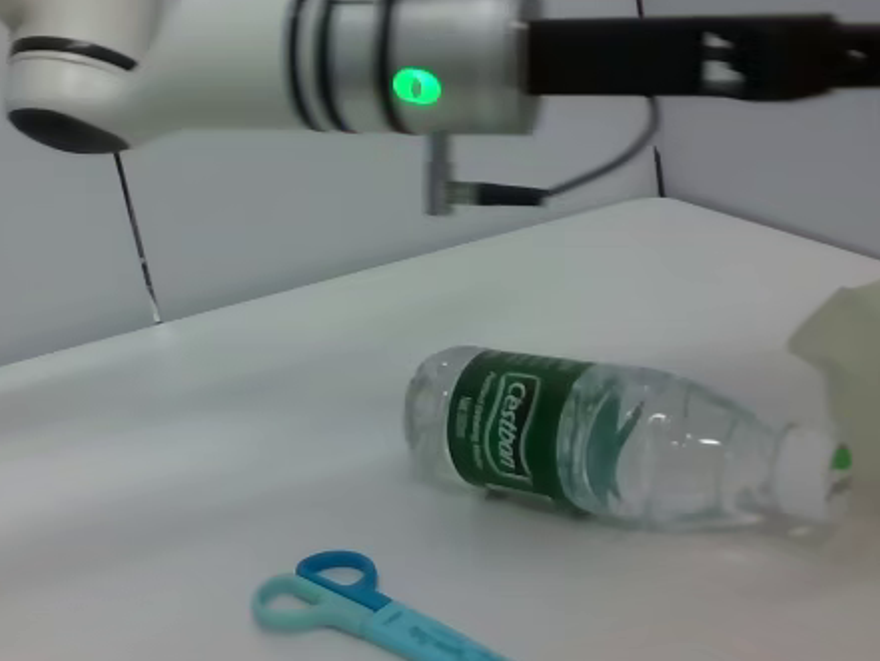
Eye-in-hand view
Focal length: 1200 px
The estimated distance from the bottle at pixel x=635, y=446 to the scissors at pixel x=356, y=608 is 5 inches.
Measured end to end, the bottle is approximately 7 inches.
